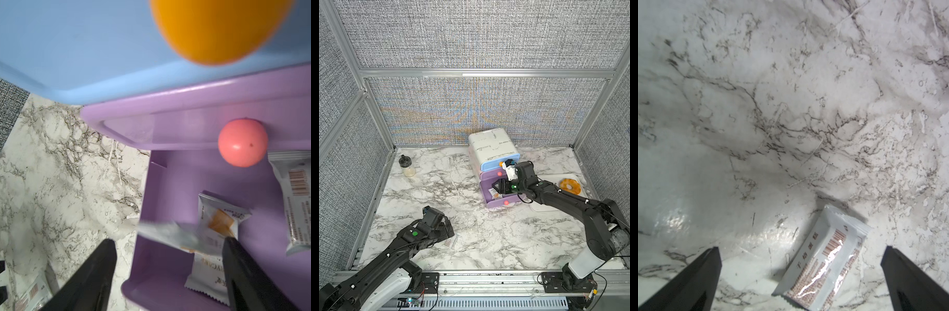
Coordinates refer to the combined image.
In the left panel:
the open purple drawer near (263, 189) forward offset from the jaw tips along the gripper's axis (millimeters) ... 80
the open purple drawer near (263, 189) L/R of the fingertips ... right
